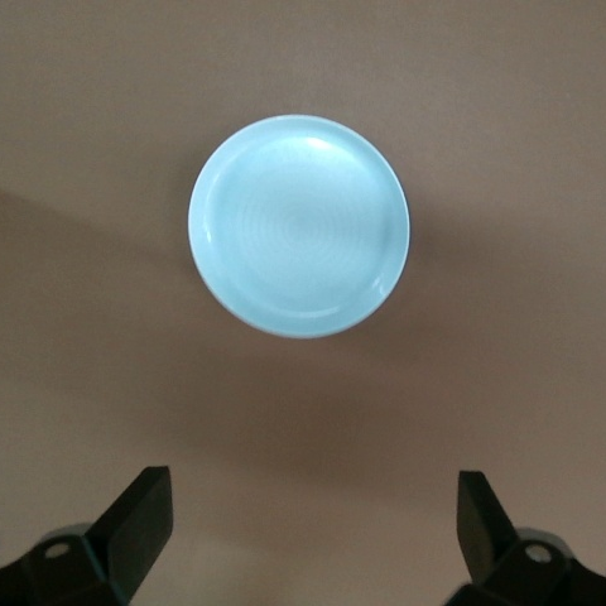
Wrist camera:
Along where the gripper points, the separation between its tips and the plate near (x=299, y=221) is 0.272 m.
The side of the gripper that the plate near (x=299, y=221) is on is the left.
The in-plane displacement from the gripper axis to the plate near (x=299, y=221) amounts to 0.031 m to the left and 0.101 m up.
